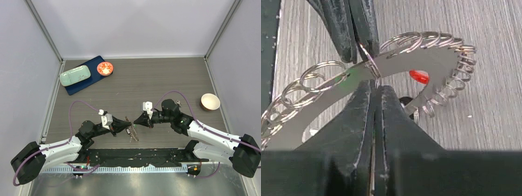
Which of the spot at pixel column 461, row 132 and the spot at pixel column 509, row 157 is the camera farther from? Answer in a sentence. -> When the spot at pixel column 461, row 132 and the spot at pixel column 509, row 157 are compared by camera distance, the farther is the spot at pixel column 461, row 132.
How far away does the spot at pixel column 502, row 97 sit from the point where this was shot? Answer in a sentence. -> The spot at pixel column 502, row 97 sits 12.8 inches from the camera.
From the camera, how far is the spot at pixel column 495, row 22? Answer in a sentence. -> The camera's distance to the spot at pixel column 495, row 22 comes out to 13.7 inches.
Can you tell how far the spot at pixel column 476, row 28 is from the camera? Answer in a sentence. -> The camera's distance to the spot at pixel column 476, row 28 comes out to 13.6 inches.
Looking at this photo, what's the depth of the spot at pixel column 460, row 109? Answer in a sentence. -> The spot at pixel column 460, row 109 lies at roughly 12.6 inches from the camera.
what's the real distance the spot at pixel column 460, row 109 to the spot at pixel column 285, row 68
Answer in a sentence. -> The vector from the spot at pixel column 460, row 109 to the spot at pixel column 285, row 68 has a length of 6.3 inches.
